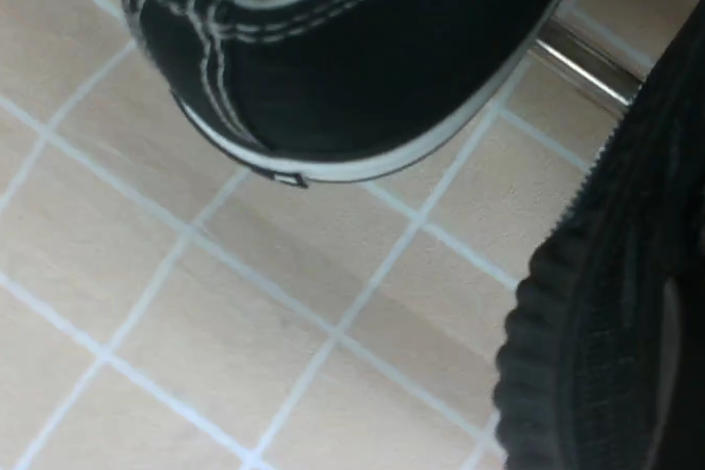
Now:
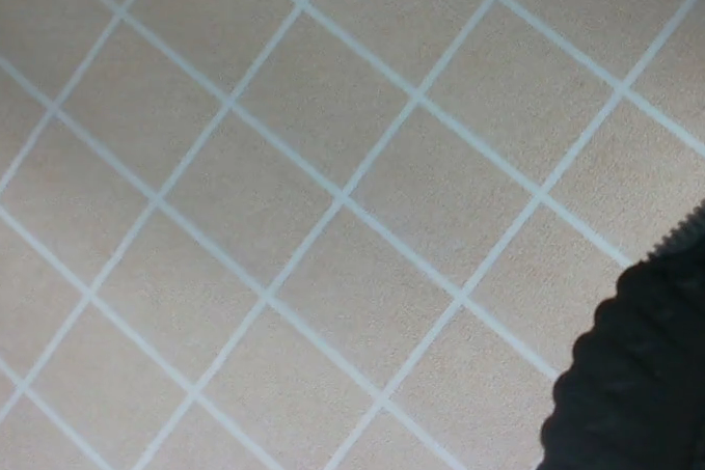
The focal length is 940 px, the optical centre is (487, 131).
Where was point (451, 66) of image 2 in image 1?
out of view
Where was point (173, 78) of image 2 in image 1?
out of view
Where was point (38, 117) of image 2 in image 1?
out of view
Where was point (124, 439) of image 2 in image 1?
out of view
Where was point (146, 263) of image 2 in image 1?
out of view
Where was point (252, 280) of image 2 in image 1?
out of view
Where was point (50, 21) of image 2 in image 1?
out of view
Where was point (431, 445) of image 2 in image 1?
out of view
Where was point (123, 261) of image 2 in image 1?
out of view
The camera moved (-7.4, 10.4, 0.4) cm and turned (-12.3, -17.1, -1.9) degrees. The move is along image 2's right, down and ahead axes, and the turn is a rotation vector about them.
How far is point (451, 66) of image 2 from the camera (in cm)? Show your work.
In image 1: out of view, so can't triangulate
Depth ~ 29.9 cm
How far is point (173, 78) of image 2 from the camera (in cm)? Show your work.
In image 1: out of view, so can't triangulate
Depth ~ 32.1 cm
